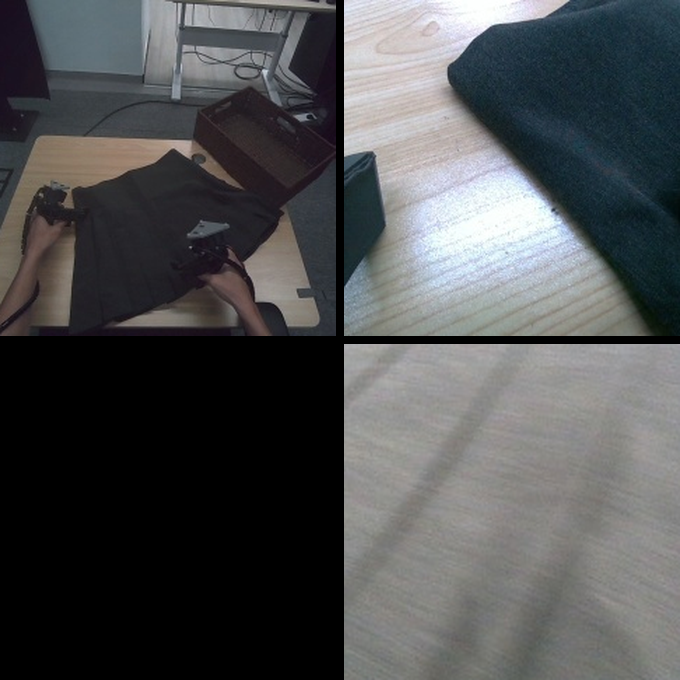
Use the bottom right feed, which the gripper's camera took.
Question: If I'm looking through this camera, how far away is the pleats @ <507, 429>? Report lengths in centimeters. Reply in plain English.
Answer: The estimated depth of the pleats @ <507, 429> from the camera is 19.5 centimeters.

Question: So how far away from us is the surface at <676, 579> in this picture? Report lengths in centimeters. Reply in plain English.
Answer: The camera is separated from the surface at <676, 579> by 16.5 centimeters.

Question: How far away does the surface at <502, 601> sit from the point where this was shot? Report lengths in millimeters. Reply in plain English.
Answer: In this image, the depth of the surface at <502, 601> is roughly 158 millimeters.

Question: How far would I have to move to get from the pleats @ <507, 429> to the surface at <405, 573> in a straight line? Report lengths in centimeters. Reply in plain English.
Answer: distance from the pleats @ <507, 429> to the surface at <405, 573> is roughly 7.8 centimeters

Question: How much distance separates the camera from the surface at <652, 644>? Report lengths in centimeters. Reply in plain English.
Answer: The camera sees the surface at <652, 644> at a depth of 15.3 centimeters.

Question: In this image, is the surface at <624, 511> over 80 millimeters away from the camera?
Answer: Yep

